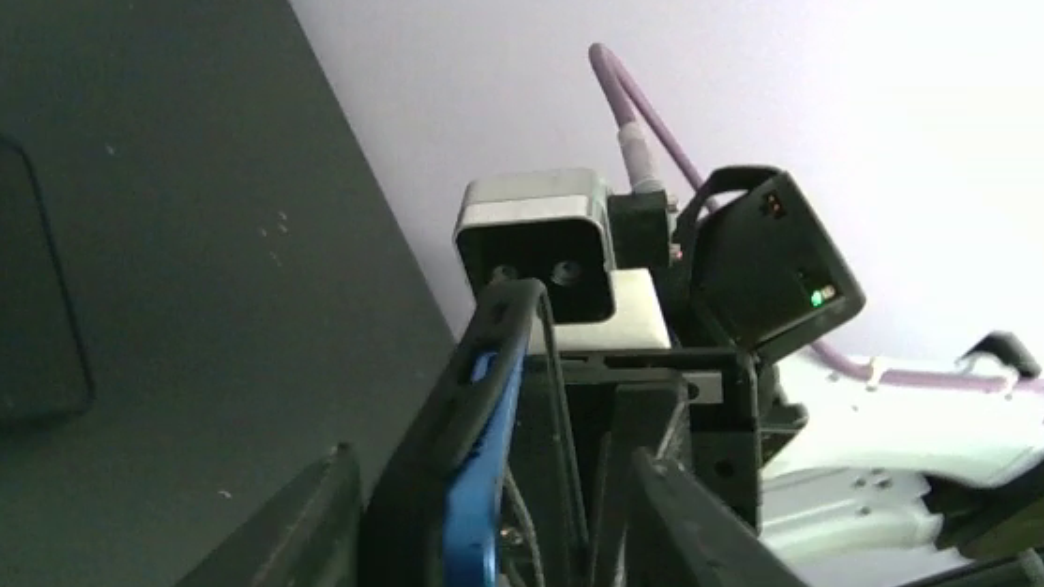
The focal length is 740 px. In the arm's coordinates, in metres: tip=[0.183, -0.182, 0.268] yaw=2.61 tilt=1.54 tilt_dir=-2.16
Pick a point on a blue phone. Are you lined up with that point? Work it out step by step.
Blue phone: at (473, 499)
Where the gripper would land, going straight down: (494, 496)
Offset right in the picture ≈ -0.004 m
Offset up in the picture ≈ -0.003 m
Picture right, in the arm's axes = (cos(yaw), sin(yaw)) = (cos(2.61), sin(2.61)) = (-0.862, 0.507)
Picture up, in the arm's axes = (-sin(yaw), cos(yaw)) = (-0.507, -0.862)
Move = offset right × picture right + offset up × picture up = -0.004 × (-0.862, 0.507) + (-0.003) × (-0.507, -0.862) = (0.005, 0.001) m
Goal = tip + move = (0.183, -0.182) + (0.005, 0.001) = (0.188, -0.181) m
Length of the move = √(0.005² + 0.001²) = 0.005 m
Lined up (within 0.02 m)? 0.005 < 0.02, so yes
